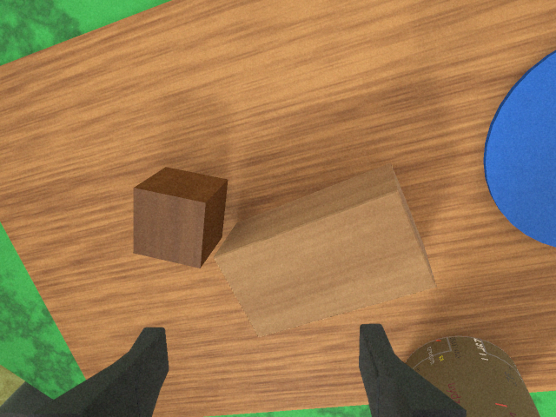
Input: hey which is nearer the gripper tips, the cube near (179, 216) or the block near (326, 254)?
Output: The closer one is the block.
Input: Does the point at (473, 320) lie left or right of the jaws?
Output: Should be right.
Input: Camera distance of the point at (515, 280)?
Output: Around 22 cm.
Input: how far r the fingers from the point at (160, 294)
Output: Roughly 14 cm.
Input: how far till the fingertips are even with the point at (473, 320)
Output: Close to 8 cm.
